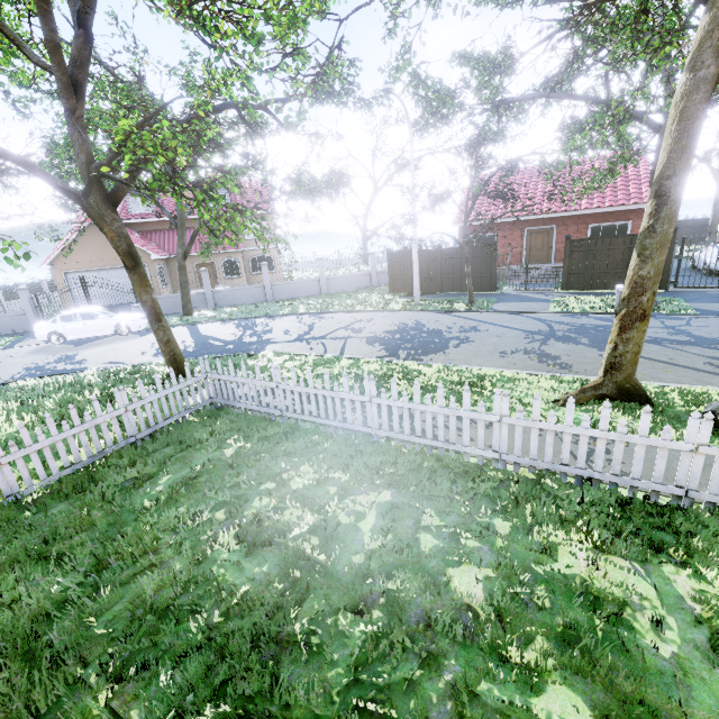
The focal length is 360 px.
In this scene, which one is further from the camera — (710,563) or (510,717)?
(710,563)

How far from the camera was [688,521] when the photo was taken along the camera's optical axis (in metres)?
3.89

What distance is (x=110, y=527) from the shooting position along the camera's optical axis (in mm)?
4539

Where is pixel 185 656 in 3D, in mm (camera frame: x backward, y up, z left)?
(-2967, -2452, 1432)

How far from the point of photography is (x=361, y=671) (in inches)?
109

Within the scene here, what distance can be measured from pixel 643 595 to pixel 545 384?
5165 millimetres

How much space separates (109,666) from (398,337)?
10956 mm

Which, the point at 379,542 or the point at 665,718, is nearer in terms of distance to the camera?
the point at 665,718

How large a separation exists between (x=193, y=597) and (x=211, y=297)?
21849 millimetres

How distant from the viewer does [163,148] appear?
260 inches

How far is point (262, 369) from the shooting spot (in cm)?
1039

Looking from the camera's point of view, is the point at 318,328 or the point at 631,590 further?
the point at 318,328

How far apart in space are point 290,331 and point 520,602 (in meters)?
13.1

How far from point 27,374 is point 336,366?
11.1 meters

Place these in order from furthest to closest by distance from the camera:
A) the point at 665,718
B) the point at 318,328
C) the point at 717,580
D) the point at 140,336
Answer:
the point at 140,336 > the point at 318,328 > the point at 717,580 > the point at 665,718

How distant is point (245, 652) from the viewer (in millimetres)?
2824

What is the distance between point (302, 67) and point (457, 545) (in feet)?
37.3

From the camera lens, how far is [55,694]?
2793mm

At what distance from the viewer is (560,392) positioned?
7285mm

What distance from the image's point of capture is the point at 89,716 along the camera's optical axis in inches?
105

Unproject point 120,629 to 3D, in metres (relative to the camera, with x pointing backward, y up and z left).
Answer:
(-3.25, -2.44, 2.16)

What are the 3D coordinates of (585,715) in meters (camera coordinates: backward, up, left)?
(-2.42, -2.39, -1.52)

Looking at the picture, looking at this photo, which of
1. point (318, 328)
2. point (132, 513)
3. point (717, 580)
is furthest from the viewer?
point (318, 328)
